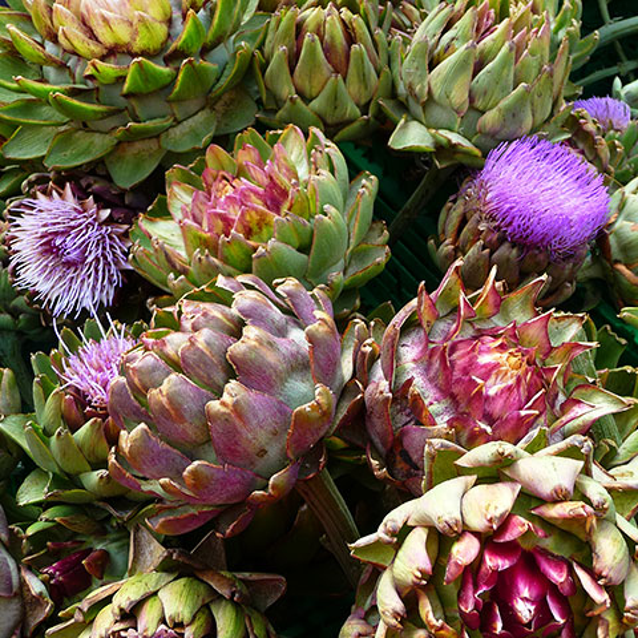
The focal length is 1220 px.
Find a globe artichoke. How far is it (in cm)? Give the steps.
Position in the image: (475, 376)
Opposite edges: (366, 398), (594, 344)
Apparent size = sqrt((594 - 366)**2 + (398 - 344)**2) = 234 px
Actual size ~ 9.7 cm
Distance from the camera = focal length * actual size / apparent size = 1220 * 9.7 / 234 = 50.6 cm
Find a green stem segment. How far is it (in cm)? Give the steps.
Position in the image: (332, 519)
Opposite edges: (315, 475), (358, 581)
Apparent size = sqrt((358 - 315)**2 + (581 - 475)**2) = 114 px
Actual size ~ 5.1 cm
Distance from the camera = focal length * actual size / apparent size = 1220 * 5.1 / 114 = 54.6 cm
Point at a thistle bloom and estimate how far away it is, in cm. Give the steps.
Position in the image: (525, 218)
Opposite edges: (439, 266), (601, 174)
Apparent size = sqrt((601 - 439)**2 + (266 - 174)**2) = 186 px
Actual size ~ 9.6 cm
Distance from the camera = focal length * actual size / apparent size = 1220 * 9.6 / 186 = 63.0 cm
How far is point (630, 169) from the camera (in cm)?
73.6
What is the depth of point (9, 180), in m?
0.714
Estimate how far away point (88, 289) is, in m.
0.652
